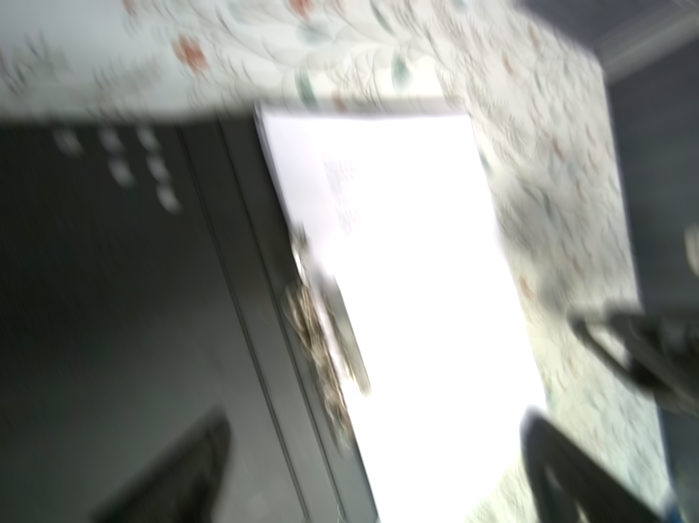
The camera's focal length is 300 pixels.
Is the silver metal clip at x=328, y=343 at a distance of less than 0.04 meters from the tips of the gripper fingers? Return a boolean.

false

